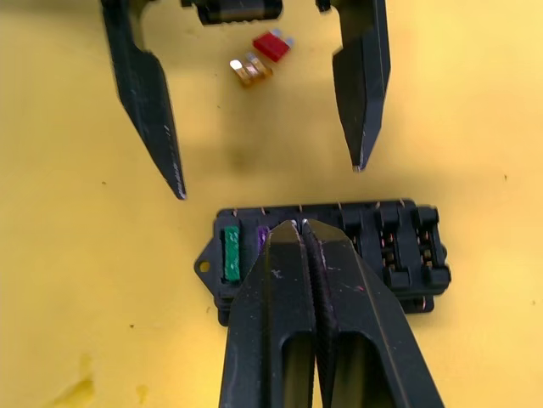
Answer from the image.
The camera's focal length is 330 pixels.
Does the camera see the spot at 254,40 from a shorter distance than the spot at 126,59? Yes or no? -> no
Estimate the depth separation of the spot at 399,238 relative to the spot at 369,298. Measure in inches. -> 2.7 in
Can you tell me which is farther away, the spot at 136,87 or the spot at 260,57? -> the spot at 260,57
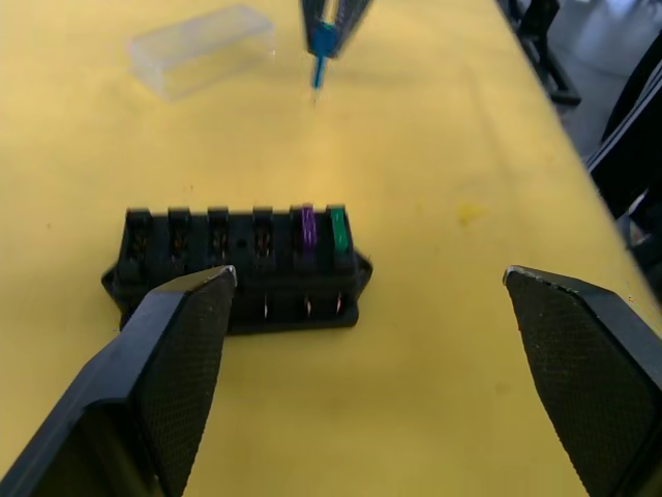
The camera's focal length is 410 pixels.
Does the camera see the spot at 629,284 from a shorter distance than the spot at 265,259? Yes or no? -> no
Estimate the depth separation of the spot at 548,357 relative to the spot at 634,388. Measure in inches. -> 0.9 in
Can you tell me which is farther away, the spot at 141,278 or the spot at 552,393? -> the spot at 141,278
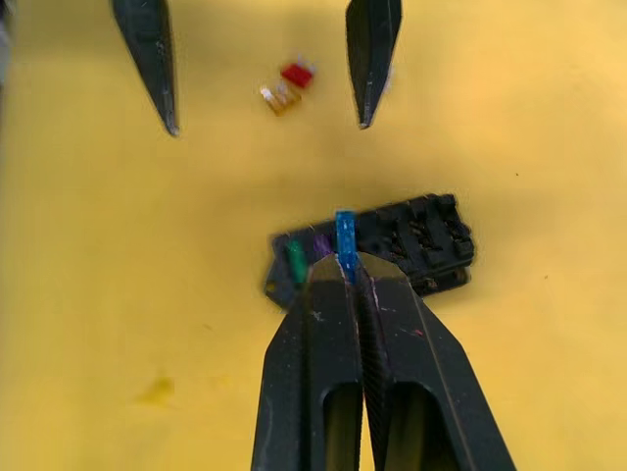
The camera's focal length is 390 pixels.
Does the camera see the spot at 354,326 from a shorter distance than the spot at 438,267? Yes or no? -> yes
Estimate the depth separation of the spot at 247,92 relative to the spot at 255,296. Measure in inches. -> 1.4 in
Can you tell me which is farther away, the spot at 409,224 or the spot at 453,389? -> the spot at 409,224
